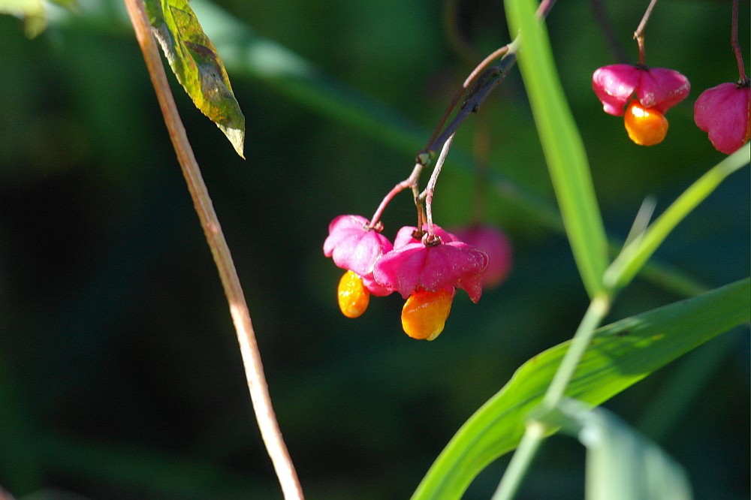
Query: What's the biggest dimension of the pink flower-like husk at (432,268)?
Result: 1.3 cm
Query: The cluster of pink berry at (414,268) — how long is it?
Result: 2.1 cm
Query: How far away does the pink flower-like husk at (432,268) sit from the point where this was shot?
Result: 13.8 cm
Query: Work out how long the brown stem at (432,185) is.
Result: 1.2 cm
